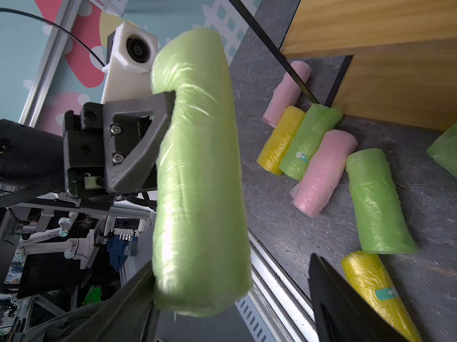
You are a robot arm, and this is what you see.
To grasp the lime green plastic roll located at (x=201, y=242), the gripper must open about 1.6 in.
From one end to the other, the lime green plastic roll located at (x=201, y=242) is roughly 5.3 in.
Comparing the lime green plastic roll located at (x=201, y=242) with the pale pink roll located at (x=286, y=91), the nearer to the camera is the lime green plastic roll.
